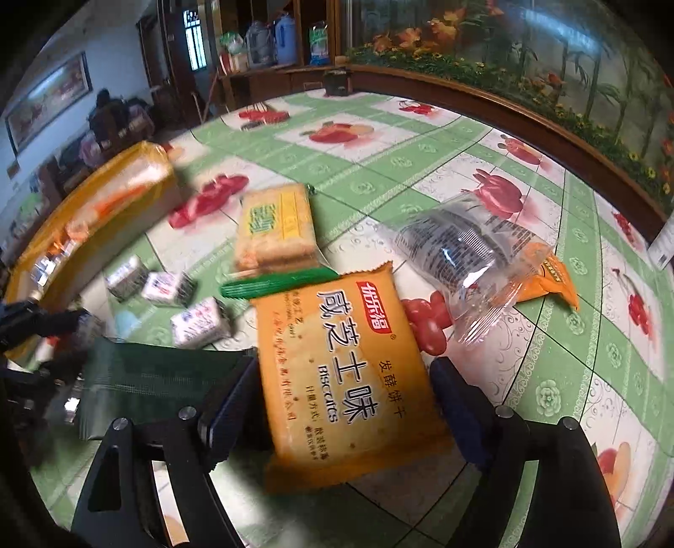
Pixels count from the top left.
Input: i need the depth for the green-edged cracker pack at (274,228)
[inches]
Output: I'd estimate 5.6 in.
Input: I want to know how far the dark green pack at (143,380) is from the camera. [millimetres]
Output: Close to 81 mm.
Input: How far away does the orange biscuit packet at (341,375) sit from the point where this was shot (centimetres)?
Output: I'd estimate 9.8 cm.
